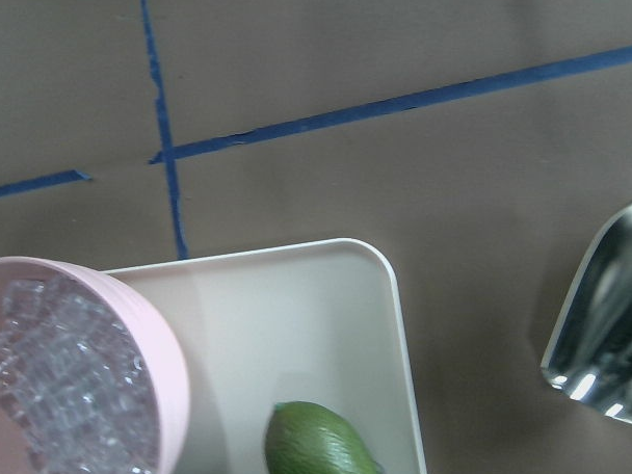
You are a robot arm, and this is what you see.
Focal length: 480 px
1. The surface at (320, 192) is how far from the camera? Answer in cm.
approx. 35.3 cm
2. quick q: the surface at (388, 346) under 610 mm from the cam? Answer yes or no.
yes
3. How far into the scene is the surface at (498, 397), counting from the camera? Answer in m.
approx. 0.320 m
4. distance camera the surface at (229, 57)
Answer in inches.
approx. 14.5 in
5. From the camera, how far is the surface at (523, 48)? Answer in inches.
approx. 12.6 in
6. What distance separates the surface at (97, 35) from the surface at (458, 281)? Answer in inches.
approx. 13.7 in
